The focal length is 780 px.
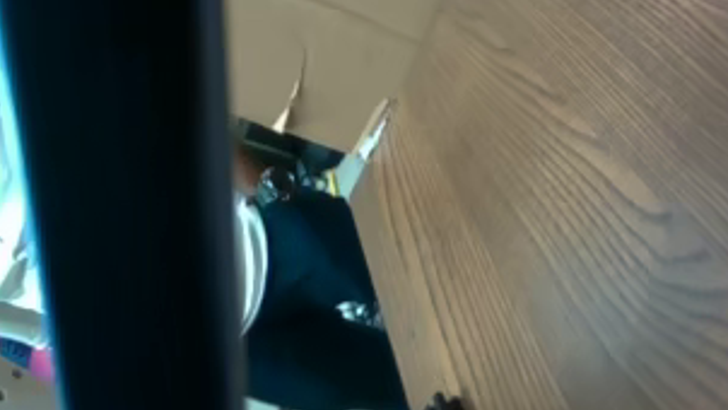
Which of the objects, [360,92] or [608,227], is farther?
[360,92]

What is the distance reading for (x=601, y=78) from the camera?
54.3 centimetres

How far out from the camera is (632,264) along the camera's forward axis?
46.3cm

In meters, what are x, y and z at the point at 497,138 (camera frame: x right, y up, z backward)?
(0.100, 0.051, -0.646)

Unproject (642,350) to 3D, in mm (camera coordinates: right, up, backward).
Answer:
(141, -77, -436)

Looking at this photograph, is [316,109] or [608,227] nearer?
[608,227]

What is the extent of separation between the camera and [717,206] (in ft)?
1.382

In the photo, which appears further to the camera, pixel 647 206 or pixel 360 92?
pixel 360 92

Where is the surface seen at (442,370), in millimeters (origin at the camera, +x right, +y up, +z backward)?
(57, -127, -613)

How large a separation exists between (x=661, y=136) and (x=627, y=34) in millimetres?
89

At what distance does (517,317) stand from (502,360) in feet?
0.100

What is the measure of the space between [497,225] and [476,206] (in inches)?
1.70

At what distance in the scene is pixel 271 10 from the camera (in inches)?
32.83

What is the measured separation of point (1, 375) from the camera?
1.110 feet

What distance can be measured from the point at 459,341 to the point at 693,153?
0.738 ft

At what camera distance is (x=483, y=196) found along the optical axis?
2.090ft

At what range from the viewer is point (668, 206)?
45.2 cm

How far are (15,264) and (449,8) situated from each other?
63.3cm

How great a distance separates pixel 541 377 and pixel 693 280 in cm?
11.9

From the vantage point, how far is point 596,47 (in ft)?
1.837

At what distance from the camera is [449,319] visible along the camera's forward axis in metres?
0.625
